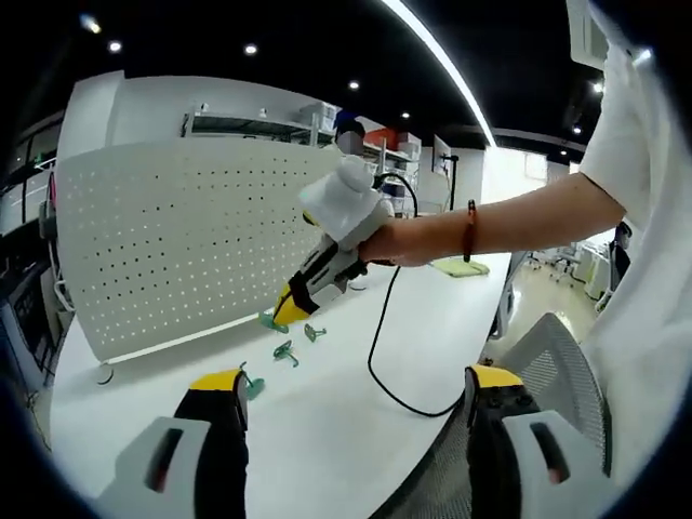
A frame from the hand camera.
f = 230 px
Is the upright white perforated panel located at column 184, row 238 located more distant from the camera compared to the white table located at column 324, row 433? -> Yes.
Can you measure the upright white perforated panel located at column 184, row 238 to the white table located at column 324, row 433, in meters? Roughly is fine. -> 0.37
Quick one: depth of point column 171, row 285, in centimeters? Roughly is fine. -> 31
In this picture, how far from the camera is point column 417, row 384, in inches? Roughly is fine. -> 12
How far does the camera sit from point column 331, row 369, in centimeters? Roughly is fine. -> 34
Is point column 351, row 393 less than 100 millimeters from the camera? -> No.
